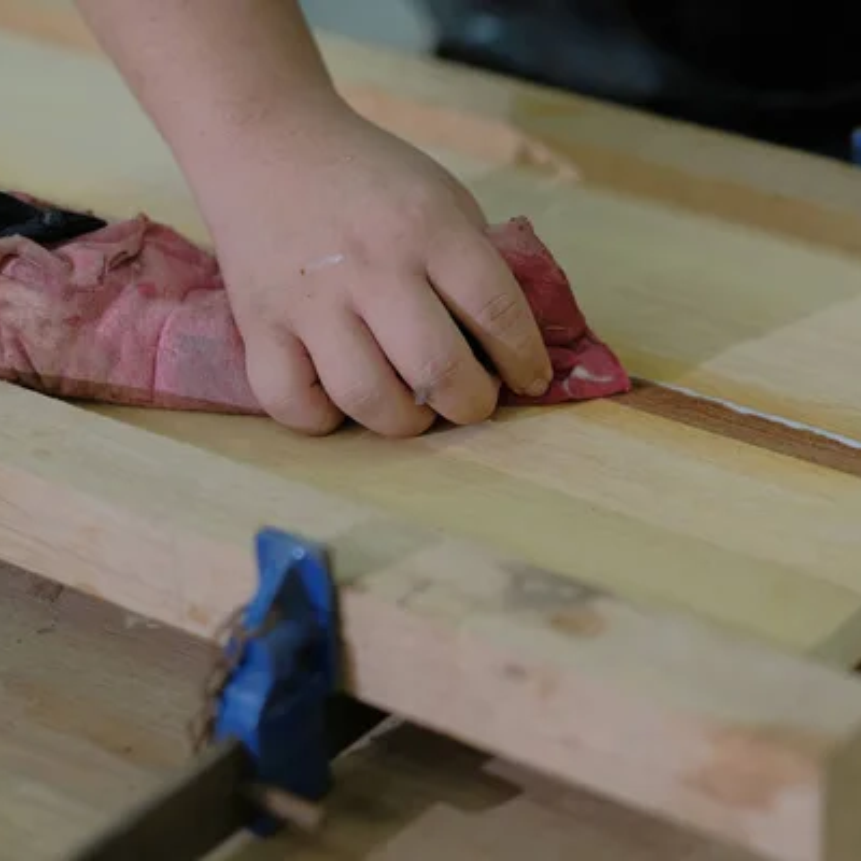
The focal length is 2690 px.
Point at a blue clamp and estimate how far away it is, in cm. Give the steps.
Location: (285, 672)
Edges: (274, 831), (291, 534)
Apparent span = √((291 − 274)² + (831 − 534)²) = 297 px
Real span ≈ 12.0 cm
Depth = focal length × real span ÷ apparent span = 2690 × 12.0 ÷ 297 = 108.7 cm
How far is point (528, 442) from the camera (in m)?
1.223
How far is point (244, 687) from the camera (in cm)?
108.4
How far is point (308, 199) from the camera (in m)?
1.217
